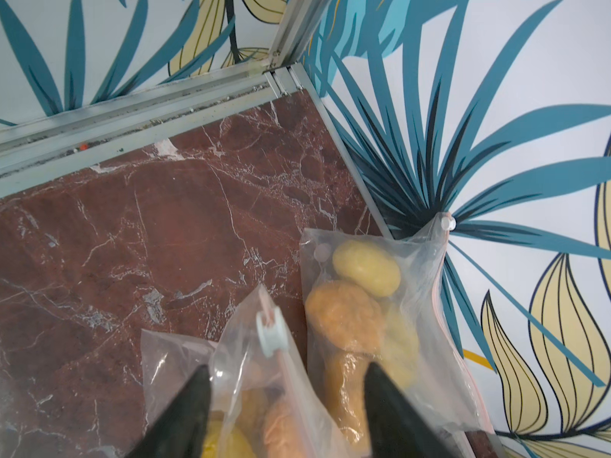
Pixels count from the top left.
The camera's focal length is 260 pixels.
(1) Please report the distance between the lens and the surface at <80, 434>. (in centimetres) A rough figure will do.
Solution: About 20cm
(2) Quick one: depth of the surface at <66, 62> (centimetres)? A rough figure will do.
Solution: About 23cm
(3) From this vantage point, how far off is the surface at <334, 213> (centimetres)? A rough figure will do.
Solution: About 36cm
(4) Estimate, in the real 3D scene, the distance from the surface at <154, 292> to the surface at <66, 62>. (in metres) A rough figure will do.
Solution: About 0.22m
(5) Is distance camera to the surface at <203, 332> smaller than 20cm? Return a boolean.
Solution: False
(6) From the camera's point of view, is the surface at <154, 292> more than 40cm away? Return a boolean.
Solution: False
